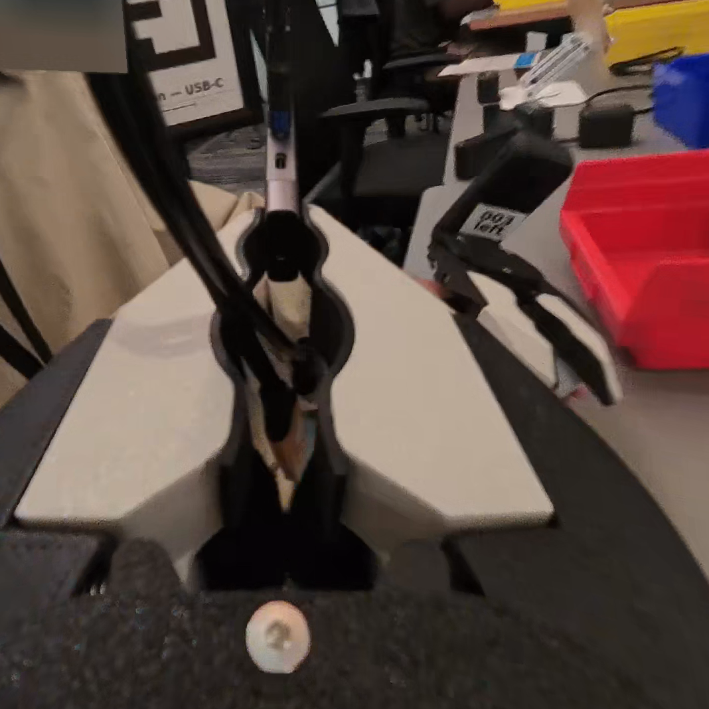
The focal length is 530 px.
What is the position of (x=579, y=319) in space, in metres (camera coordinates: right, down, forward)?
(0.136, -0.026, 0.356)

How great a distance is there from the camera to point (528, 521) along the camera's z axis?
0.070m

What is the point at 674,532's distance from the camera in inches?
2.82

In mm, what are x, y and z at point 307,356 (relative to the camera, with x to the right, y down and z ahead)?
(-11, -1, 112)

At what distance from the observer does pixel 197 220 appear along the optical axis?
7.4 cm

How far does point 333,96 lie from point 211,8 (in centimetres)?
92.9

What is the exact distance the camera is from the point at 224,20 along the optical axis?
58.8 centimetres

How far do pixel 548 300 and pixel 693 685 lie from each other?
32.5cm

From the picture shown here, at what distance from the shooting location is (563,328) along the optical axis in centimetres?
34.5

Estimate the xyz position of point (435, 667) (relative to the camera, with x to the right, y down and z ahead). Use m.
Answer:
(0.006, 0.027, 0.054)

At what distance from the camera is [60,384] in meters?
0.078

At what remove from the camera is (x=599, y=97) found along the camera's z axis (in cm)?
115.5

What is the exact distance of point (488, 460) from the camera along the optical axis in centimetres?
7.6

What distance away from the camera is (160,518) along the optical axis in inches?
2.64

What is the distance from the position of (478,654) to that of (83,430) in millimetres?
54
